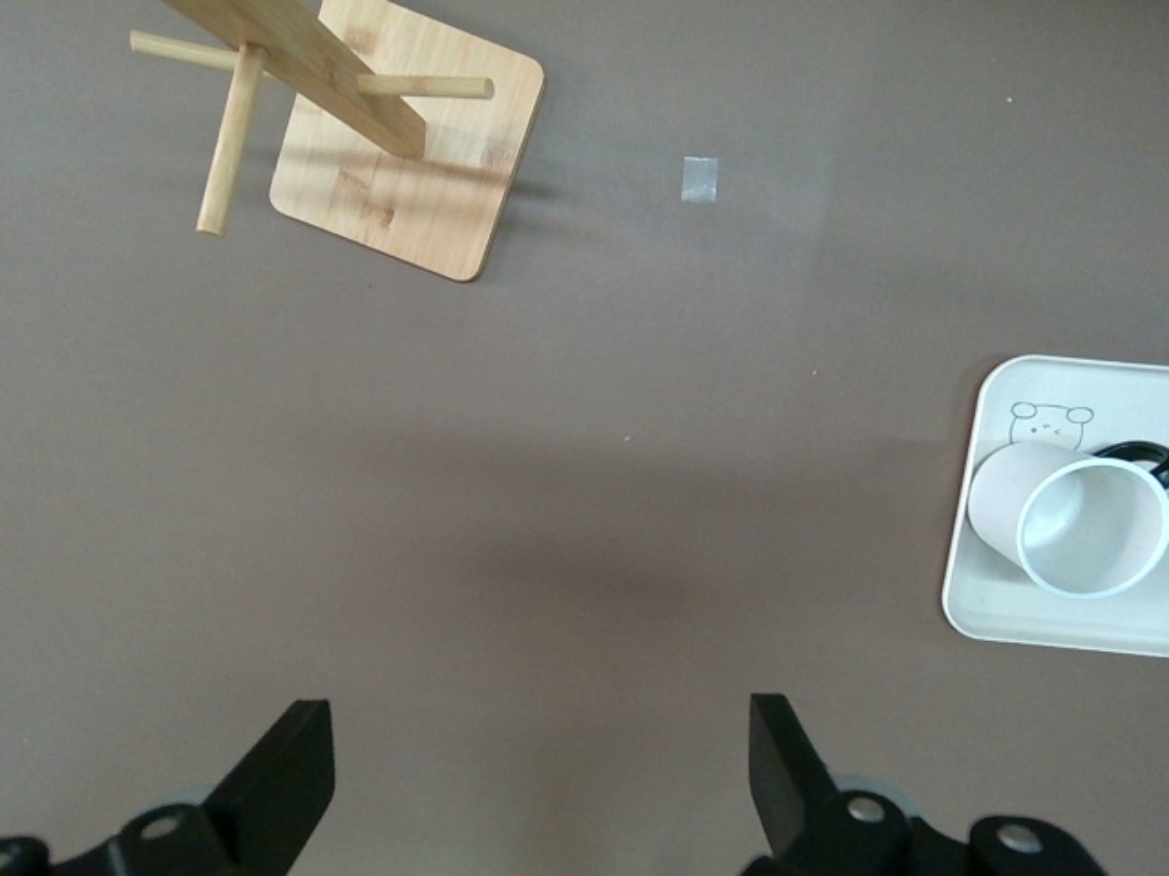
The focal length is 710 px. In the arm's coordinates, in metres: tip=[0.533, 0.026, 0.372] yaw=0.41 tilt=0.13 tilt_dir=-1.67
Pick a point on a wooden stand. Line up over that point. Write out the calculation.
Wooden stand: pixel (399, 156)
Spot straight below the gripper: (607, 429)
Offset right in the image ≈ -0.142 m
Offset up in the image ≈ 0.198 m
Image right, in the arm's axes = (cos(yaw), sin(yaw)) = (cos(0.41), sin(0.41)) = (0.917, 0.399)
Image up, in the arm's axes = (-sin(yaw), cos(yaw)) = (-0.399, 0.917)
Move = offset right · image right + offset up · image up = -0.142 · (0.917, 0.399) + 0.198 · (-0.399, 0.917) = (-0.209, 0.125) m
Goal = tip + move = (0.533, 0.026) + (-0.209, 0.125) = (0.324, 0.151) m
Distance to move = √((-0.209)² + 0.125²) = 0.244 m
Lined up to begin with (within 0.02 m)? 0.244 ≥ 0.02, so no
